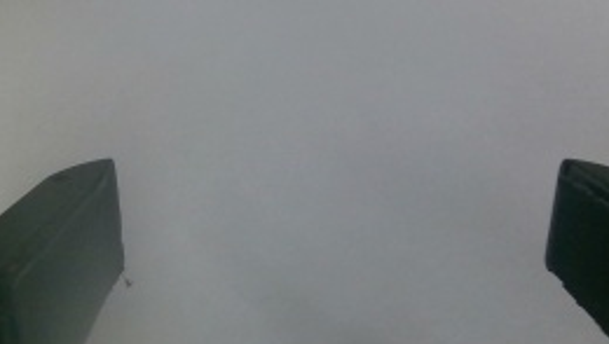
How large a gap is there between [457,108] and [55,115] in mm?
174

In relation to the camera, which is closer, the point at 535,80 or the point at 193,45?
the point at 535,80

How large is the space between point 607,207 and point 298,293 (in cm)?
10.0

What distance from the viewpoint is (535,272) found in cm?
16.5

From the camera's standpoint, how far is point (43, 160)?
20.2 centimetres

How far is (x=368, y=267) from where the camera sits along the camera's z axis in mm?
168

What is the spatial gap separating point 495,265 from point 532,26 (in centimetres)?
14.3

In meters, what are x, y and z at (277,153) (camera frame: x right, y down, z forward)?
(-0.011, -0.008, 0.202)

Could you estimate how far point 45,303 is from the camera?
68 millimetres

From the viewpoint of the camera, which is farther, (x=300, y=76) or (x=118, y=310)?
(x=300, y=76)

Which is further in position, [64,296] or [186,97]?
[186,97]

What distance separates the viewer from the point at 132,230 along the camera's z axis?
18.0 cm

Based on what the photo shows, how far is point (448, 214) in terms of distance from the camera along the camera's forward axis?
7.10 inches

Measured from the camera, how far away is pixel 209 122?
0.214 m

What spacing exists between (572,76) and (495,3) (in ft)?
0.212

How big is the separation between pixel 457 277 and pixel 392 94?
8.9 cm

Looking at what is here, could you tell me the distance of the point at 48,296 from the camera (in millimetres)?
69

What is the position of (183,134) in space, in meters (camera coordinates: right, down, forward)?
(-0.050, -0.016, 0.210)

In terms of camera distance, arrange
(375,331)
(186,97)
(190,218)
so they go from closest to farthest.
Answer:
(375,331) → (190,218) → (186,97)

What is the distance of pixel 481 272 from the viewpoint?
0.166m

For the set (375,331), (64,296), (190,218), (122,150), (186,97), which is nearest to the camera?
(64,296)

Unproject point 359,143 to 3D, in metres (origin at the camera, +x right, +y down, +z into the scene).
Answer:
(0.022, -0.011, 0.203)

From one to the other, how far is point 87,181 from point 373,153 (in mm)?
132
